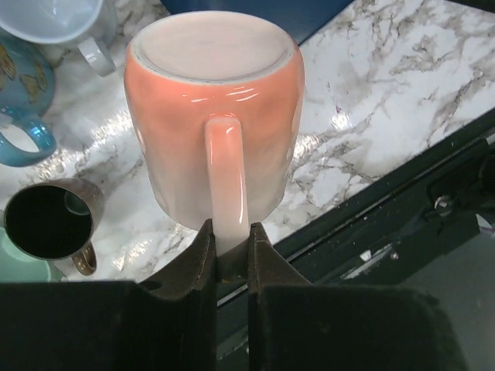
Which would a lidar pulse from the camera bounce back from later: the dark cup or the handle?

The dark cup.

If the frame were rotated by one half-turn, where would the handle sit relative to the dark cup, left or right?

Left.

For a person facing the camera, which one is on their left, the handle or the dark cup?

The handle.

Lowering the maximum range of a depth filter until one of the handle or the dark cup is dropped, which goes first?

The dark cup.

